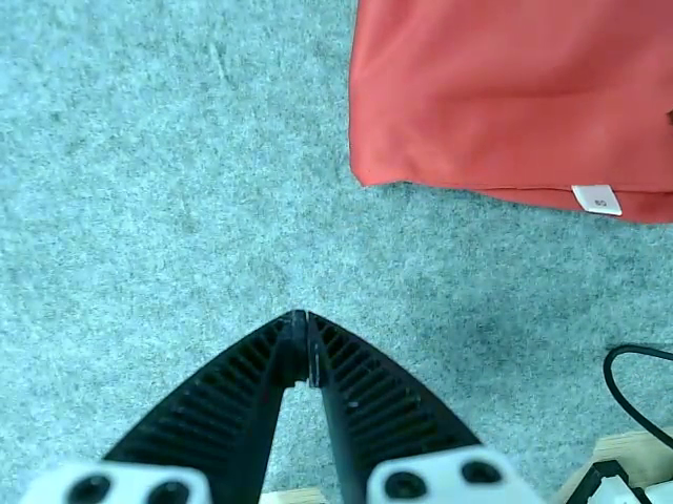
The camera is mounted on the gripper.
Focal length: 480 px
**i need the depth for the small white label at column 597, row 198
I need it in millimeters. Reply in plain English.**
The estimated depth of the small white label at column 597, row 198 from the camera is 213 mm.

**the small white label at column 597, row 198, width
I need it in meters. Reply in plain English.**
The physical width of the small white label at column 597, row 198 comes out to 0.018 m.

